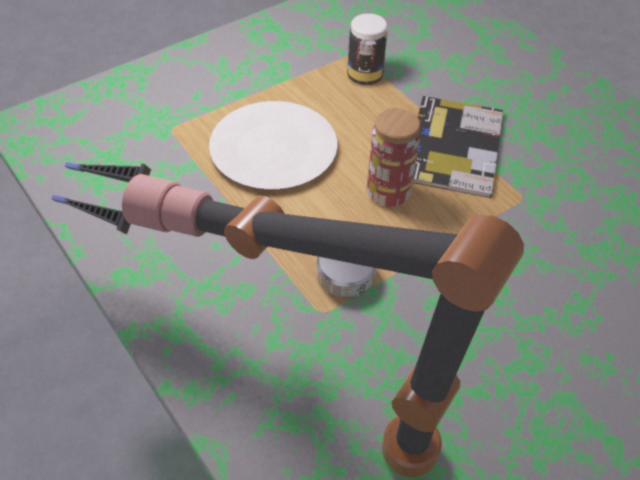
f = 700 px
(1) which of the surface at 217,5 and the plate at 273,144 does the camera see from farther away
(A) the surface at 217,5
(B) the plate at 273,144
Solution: (A)
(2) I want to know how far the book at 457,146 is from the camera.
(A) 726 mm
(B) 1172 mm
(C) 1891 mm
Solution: (B)
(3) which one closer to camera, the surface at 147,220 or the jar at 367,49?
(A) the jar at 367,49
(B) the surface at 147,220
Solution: (B)
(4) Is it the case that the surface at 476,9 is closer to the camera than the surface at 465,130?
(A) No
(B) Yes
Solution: (A)
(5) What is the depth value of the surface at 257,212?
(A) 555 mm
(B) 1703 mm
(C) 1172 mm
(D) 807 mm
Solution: (D)
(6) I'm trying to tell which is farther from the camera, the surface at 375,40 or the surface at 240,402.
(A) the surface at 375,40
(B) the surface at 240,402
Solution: (A)
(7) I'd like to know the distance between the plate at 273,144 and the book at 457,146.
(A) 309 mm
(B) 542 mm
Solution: (A)
